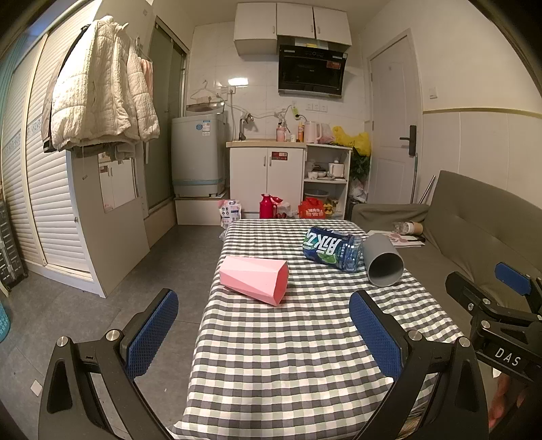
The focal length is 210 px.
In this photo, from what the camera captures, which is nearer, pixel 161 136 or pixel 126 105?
pixel 126 105

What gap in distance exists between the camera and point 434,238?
3.037 feet

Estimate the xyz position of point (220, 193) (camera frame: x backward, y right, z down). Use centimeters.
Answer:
(-202.8, -42.1, -37.5)

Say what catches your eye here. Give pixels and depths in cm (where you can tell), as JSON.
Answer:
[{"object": "pink faceted cup", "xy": [256, 279], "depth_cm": 28.9}, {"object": "white louvred wardrobe", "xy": [44, 210]}, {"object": "grey cup", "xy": [383, 261], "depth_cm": 37.7}, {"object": "fallen blue water bottle", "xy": [330, 249]}, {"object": "checked tablecloth", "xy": [288, 342], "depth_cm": 23.6}]

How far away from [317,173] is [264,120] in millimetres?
861

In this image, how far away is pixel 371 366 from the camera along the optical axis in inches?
7.36

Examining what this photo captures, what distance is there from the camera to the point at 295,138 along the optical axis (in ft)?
6.297

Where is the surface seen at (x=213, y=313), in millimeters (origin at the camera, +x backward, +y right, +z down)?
(-277, -71, 118)

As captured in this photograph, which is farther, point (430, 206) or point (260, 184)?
point (260, 184)

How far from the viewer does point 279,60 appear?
166.4 centimetres

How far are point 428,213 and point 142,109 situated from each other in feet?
5.900

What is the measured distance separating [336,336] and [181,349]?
75.1cm

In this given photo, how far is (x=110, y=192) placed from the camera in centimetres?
99.1

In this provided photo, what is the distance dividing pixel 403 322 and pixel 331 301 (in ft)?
0.415

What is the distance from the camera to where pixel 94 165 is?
80.5cm

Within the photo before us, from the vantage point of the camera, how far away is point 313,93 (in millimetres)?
1980

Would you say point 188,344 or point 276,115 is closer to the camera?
point 188,344

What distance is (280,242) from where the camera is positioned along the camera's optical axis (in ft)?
1.664
